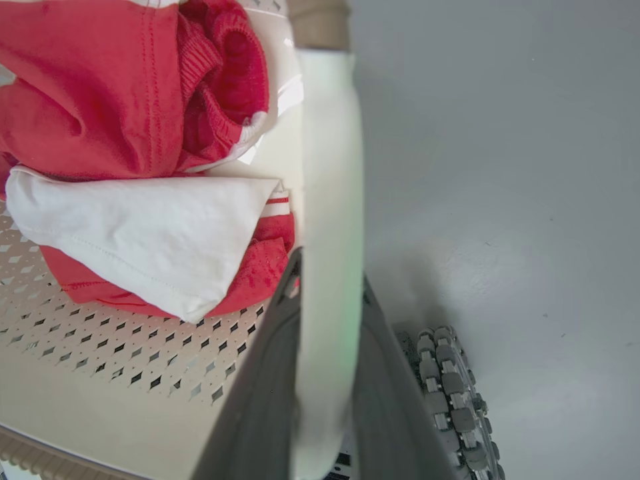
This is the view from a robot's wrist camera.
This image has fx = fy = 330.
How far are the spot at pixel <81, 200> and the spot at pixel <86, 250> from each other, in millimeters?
31 mm
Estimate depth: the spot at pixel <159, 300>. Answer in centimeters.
20.6 cm
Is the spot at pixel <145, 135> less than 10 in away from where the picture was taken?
yes
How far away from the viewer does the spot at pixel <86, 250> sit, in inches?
7.8 in
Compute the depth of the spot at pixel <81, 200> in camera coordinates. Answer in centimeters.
19.0 cm
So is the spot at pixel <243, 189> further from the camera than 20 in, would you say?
no
